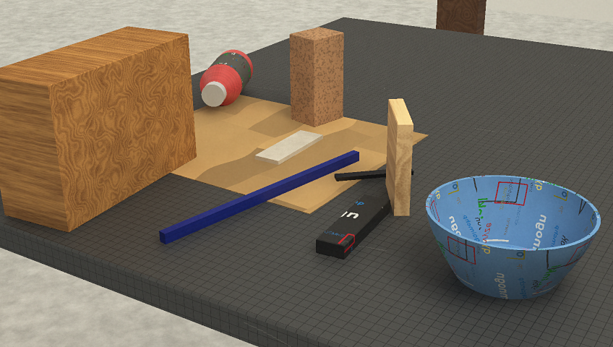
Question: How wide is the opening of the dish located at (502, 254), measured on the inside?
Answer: ~5.2 inches

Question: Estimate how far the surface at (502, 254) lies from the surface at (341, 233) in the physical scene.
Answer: ~6.4 inches

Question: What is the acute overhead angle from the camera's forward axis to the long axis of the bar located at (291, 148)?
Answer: ~33 deg

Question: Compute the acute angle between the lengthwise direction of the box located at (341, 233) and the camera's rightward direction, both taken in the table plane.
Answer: ~62 deg

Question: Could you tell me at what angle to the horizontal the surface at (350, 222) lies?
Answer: ~0 deg

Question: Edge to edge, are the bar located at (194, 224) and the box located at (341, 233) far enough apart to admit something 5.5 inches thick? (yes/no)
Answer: no

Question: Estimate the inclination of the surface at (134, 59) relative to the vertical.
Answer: ~0 deg

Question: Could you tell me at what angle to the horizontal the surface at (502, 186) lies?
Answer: ~73 deg

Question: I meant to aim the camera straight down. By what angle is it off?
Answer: ~66 deg

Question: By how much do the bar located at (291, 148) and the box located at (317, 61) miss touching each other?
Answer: ~1.1 inches

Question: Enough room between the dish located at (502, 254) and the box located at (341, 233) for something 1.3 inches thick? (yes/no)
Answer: yes

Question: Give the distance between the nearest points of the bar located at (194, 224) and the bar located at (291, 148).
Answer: ~1.9 inches

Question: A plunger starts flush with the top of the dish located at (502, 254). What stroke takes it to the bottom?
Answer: ~2.1 inches

